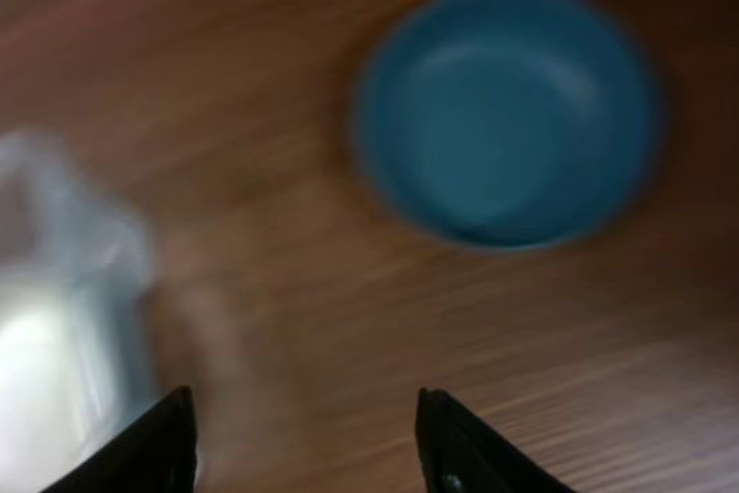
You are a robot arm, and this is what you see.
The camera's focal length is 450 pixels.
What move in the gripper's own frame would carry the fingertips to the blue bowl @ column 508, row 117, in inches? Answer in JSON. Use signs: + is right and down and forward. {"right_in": 6.0, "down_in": -0.6, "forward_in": 11.8}
